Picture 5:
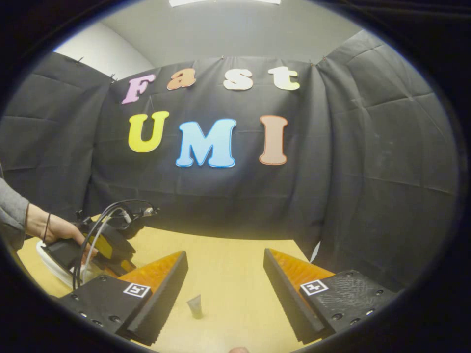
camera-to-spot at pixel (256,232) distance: 81.9 cm
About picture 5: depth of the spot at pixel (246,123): 79.0 cm
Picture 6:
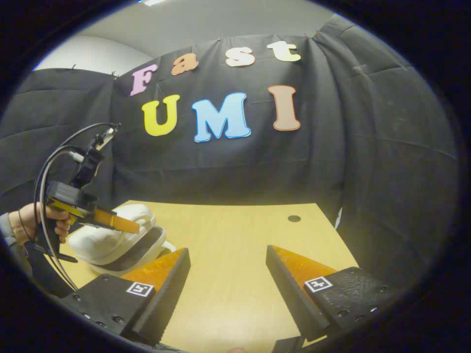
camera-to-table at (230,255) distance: 44.7 cm
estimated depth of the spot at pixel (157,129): 86.7 cm
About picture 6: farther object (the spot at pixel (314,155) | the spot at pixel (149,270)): The spot at pixel (314,155)
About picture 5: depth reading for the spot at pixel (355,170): 58.9 cm
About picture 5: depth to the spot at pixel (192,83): 78.6 cm
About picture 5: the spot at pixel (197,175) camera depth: 81.5 cm
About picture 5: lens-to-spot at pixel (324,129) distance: 71.9 cm
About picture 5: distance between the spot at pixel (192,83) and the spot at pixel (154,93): 25.5 cm
